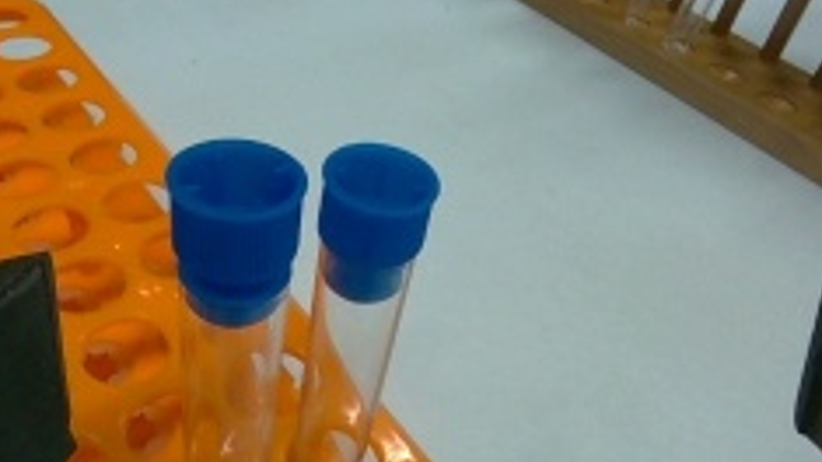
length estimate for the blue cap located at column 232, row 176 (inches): 0.9
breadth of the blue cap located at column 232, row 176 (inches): 0.6
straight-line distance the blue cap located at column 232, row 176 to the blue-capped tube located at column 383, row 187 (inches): 1.0
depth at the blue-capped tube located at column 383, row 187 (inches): 4.2
